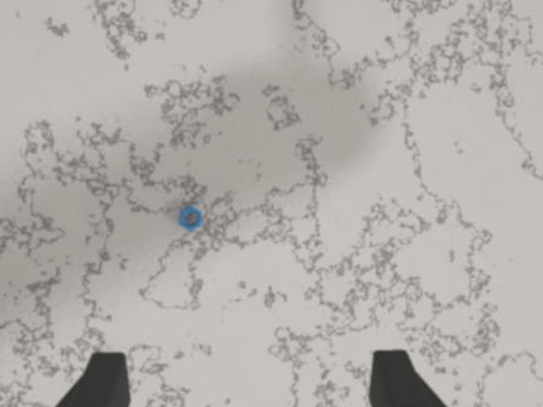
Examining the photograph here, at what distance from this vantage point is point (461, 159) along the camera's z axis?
411 millimetres

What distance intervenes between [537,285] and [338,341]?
0.609 feet

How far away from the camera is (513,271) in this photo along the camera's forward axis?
1.428 feet

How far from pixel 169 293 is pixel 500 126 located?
0.303 metres

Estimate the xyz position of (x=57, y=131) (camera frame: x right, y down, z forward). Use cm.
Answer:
(-15.3, -5.2, 34.0)

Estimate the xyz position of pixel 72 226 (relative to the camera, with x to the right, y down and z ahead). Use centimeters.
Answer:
(-14.5, 1.6, 35.0)

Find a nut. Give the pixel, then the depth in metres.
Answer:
[189, 226], 0.360 metres

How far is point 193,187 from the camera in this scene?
36.6 cm

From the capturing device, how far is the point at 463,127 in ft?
1.339

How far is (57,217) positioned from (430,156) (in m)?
0.294

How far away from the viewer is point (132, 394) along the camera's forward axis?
376mm

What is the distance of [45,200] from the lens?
1.129 feet

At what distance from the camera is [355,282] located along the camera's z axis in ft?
1.327

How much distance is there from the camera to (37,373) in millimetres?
358
